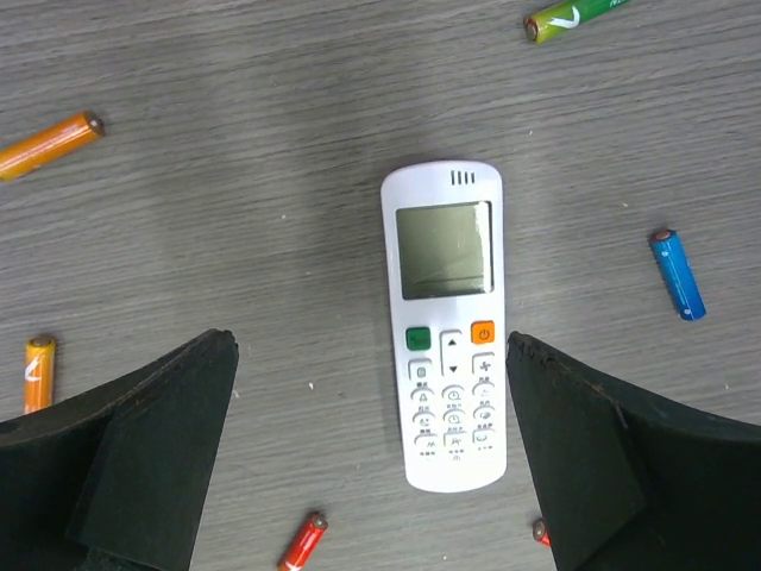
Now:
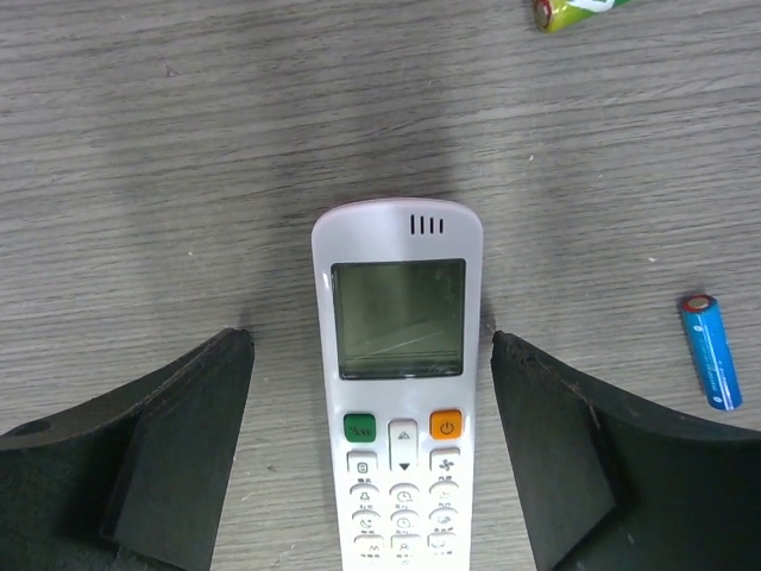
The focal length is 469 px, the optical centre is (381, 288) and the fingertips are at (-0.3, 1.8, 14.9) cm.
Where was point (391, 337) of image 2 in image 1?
[439, 264]
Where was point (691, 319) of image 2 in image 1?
[659, 247]
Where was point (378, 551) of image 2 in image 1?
[434, 448]
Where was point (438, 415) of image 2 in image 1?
[477, 325]
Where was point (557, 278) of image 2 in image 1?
[556, 223]
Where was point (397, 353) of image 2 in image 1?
[444, 277]
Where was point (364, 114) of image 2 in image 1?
[411, 107]
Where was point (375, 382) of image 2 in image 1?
[429, 300]
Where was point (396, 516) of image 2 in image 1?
[448, 415]
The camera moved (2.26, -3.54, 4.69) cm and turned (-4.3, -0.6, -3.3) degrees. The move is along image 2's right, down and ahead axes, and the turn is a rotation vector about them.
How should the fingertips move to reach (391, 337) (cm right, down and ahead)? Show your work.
In image 1: (439, 264)
Lens distortion: small
With the camera's turn undone = (439, 264) rotated by (4.3, 0.6, 3.3) degrees = (447, 232)
Shift in y = 232 - 337 = -105 px
Pixels from centre = 232 - 288 = -56 px
Depth = (focal length * move down - pixels from centre * move ahead) / shift = (469 * (-3.54) - (-56) * 4.69) / (-105) = (-1660.26 - (-262.64)) / (-105) = -1397.62 / (-105) = 13.3 cm
Right of the camera = (x - centre x) * depth / focal length = (391 - 381) * 13.3 / 469 = 0.3 cm
Down from the camera = (y - centre y) * depth / focal length = (337 - 288) * 13.3 / 469 = 1.4 cm
Offset = (right, down, depth) - fingertips = (0.3, 1.4, 13.3) - (-0.3, 1.8, 14.9) = (0.6, -0.4, -1.6) cm
If I closed now, would that point be between the fingertips? maybe
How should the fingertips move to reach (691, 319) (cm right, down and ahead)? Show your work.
In image 1: (659, 247)
Lens distortion: small
With the camera's turn undone = (659, 247) rotated by (4.3, 0.6, 3.3) degrees = (671, 227)
Shift in y = 227 - 319 = -92 px
Pixels from centre = 227 - 288 = -61 px
Depth = (focal length * move down - pixels from centre * move ahead) / shift = (469 * (-3.54) - (-61) * 4.69) / (-92) = (-1660.26 - (-286.09)) / (-92) = -1374.17 / (-92) = 14.9 cm
Right of the camera: about 10.0 cm
Down from the camera: about 1.0 cm
Offset = (right, down, depth) - fingertips = (10.0, 1.0, 14.9) - (-0.3, 1.8, 14.9) = (10.3, -0.8, 0.0) cm
If I closed now, would that point be between the fingertips? no
